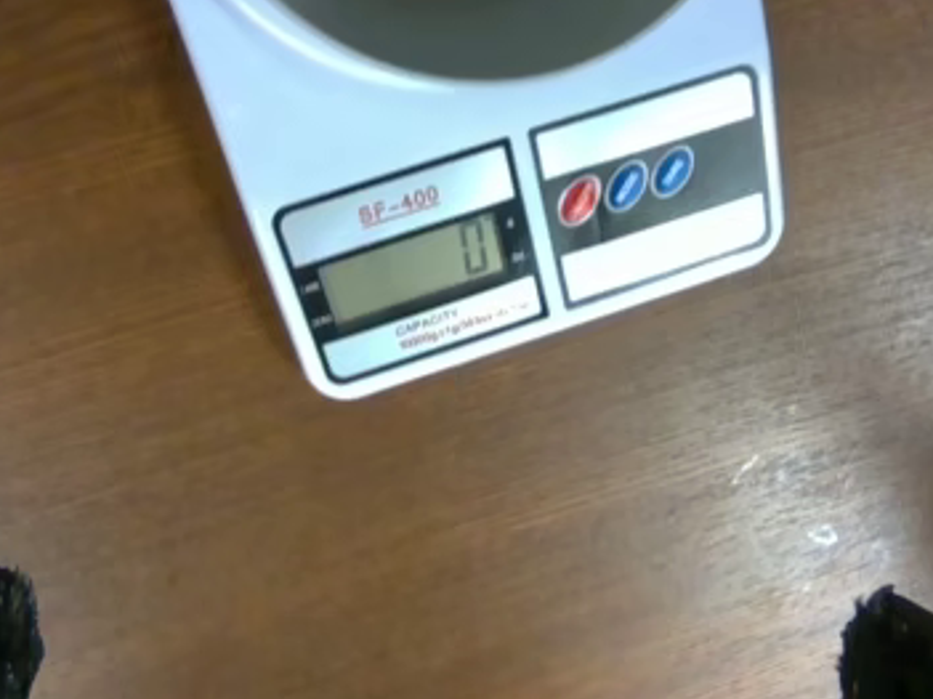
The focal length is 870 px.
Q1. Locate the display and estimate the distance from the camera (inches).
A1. <421, 272>, 9.7 inches

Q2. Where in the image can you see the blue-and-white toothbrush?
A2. I don't see a blue-and-white toothbrush.

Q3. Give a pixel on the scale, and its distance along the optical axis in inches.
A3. <243, 142>, 8.8 inches

